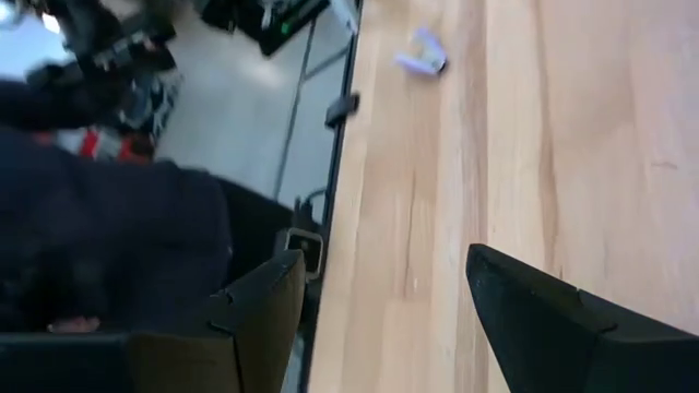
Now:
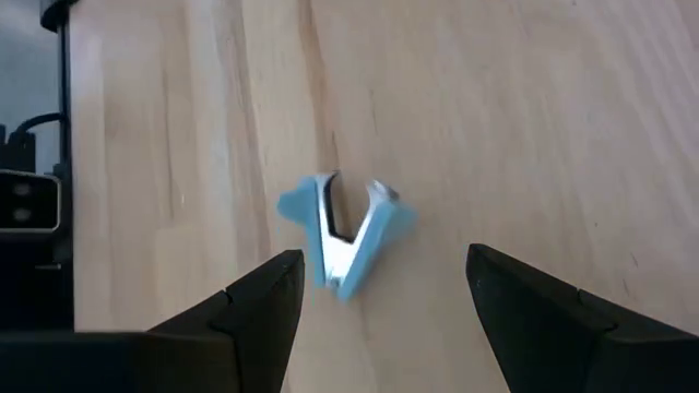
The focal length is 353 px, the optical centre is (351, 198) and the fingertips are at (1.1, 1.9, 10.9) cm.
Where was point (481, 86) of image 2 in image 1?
out of view
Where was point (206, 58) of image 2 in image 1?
[451, 177]
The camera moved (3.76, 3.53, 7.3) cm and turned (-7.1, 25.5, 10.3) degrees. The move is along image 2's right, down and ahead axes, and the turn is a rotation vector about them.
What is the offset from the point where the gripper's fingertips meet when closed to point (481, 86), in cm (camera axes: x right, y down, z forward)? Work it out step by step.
In image 1: out of view, so can't triangulate
Depth by eye ≈ 15.3 cm
Right of the camera = (x - centre x) × depth / focal length = (481 - 351) × 15.3 / 353 = 5.6 cm
Down from the camera = (y - centre y) × depth / focal length = (86 - 198) × 15.3 / 353 = -4.9 cm
From the fingertips = (right, down, depth) - fingertips = (5.6, -4.9, 15.3) - (1.1, 1.9, 10.9) = (4.5, -6.8, 4.4) cm
If I closed now, would that point be between the fingertips? no
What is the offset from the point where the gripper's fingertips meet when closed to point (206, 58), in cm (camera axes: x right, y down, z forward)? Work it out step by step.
In image 1: (451, 177)
Lens distortion: small
Corrected for the turn = (451, 177) rotated by (7.1, -25.5, -10.3) degrees = (282, 130)
Parallax in x = 282 - 206 = 76 px
Pixels from centre = 282 - 351 = -69 px
Depth = (focal length × move right - pixels from centre × move ahead) / parallax = (353 × 3.76 - (-69) × 7.3) / 76 = (1327.28 - (-503.7)) / 76 = 1830.98 / 76 = 24.1 cm
Right of the camera = (x - centre x) × depth / focal length = (206 - 351) × 24.1 / 353 = -9.9 cm
Down from the camera = (y - centre y) × depth / focal length = (58 - 198) × 24.1 / 353 = -9.6 cm
From the fingertips = (right, down, depth) - fingertips = (-9.9, -9.6, 24.1) - (1.1, 1.9, 10.9) = (-11.0, -11.5, 13.2) cm
If I closed now, would that point be between the fingertips? no
